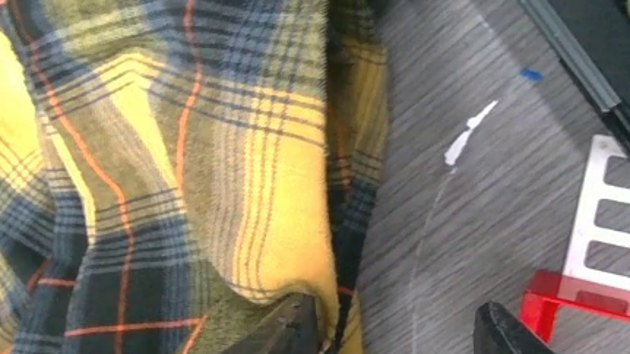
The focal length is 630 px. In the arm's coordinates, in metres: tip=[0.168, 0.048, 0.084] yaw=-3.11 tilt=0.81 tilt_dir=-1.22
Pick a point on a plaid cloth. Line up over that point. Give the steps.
Plaid cloth: at (94, 111)
Spot straight below the gripper: (469, 265)
Gap right in the image ≈ -0.118 m
Gap up in the image ≈ 0.054 m
Image right, in the arm's axes = (cos(yaw), sin(yaw)) = (cos(-3.11), sin(-3.11)) = (-1.000, -0.032)
Image up, in the arm's axes = (-sin(yaw), cos(yaw)) = (0.032, -1.000)
Move = gap right × image right + gap up × image up = -0.118 × (-1.000, -0.032) + 0.054 × (0.032, -1.000) = (0.120, -0.050) m
New position = tip + move = (0.168, 0.048) + (0.120, -0.050) = (0.288, -0.002) m
Length of the move = √(0.120² + (-0.050)²) = 0.130 m
Lined up before moving (within 0.02 m)? 0.130 ≥ 0.02, so no
